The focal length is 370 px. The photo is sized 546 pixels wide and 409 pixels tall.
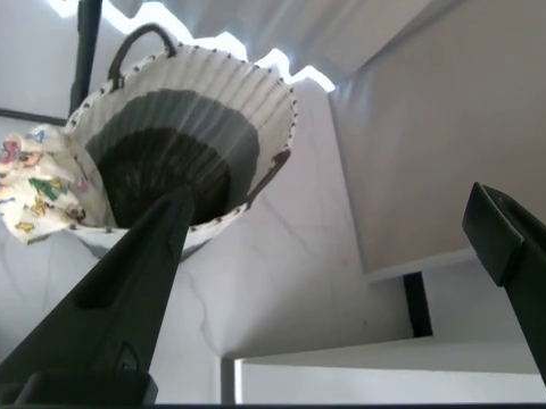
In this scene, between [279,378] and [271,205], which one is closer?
[279,378]

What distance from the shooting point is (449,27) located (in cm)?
117.2

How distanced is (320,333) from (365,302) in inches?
9.46

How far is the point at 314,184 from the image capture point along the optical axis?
1365mm

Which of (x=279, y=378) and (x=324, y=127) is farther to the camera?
(x=324, y=127)

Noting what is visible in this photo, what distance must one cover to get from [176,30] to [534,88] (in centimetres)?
110.8

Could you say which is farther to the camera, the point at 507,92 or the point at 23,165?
the point at 507,92

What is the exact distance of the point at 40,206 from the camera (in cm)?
50.5

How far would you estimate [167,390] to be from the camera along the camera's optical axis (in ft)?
3.056

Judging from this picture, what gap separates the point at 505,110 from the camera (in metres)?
1.016

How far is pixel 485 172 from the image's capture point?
3.449ft

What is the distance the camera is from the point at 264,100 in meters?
0.867

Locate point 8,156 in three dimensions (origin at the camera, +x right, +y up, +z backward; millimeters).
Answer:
(-317, 58, -462)

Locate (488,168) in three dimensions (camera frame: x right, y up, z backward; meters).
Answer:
(0.644, 0.107, -1.043)

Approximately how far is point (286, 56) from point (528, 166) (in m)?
0.904

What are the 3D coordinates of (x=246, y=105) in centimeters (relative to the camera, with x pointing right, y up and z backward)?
(-6.3, 23.9, -89.0)

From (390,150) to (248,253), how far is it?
641 mm

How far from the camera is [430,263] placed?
116.0 cm

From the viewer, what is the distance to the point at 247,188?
0.847 metres

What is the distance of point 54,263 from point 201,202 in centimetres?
37.9

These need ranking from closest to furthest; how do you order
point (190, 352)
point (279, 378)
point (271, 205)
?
point (279, 378), point (190, 352), point (271, 205)

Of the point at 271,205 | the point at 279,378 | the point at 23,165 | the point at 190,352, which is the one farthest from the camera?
the point at 271,205

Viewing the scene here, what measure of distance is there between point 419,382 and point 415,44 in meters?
1.171
